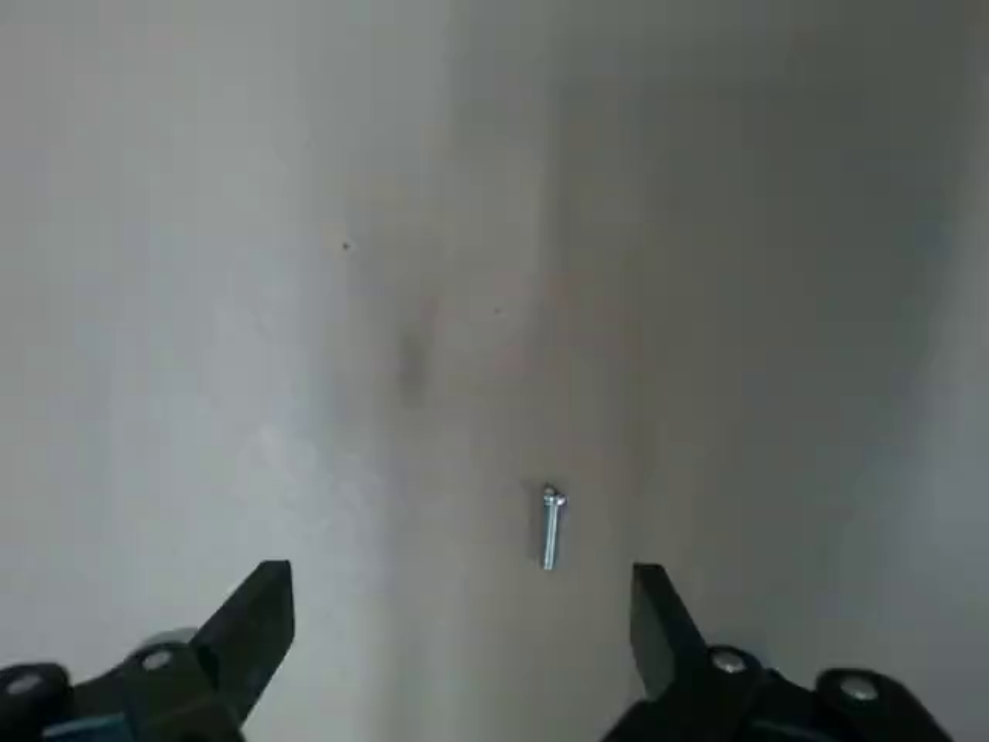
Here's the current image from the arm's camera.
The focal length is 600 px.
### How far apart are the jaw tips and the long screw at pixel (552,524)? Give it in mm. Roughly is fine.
Something like 81 millimetres.

